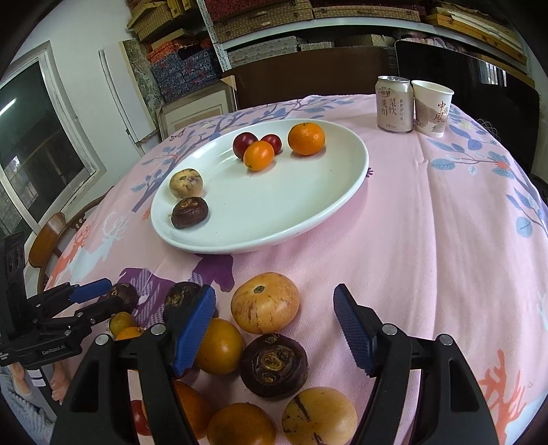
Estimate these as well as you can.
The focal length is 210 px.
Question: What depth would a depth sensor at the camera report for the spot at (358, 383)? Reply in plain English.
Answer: Around 0.095m.

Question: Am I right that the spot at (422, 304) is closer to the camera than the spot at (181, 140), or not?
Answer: yep

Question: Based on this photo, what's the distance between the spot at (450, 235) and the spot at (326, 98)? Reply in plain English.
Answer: Approximately 0.460m.

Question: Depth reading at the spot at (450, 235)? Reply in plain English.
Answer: Roughly 0.134m from the viewpoint.

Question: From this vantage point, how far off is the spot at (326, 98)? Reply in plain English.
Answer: I'd estimate 0.441m.

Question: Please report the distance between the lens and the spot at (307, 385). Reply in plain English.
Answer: I'd say 0.103m.

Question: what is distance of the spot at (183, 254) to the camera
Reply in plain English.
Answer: Maybe 0.203m.

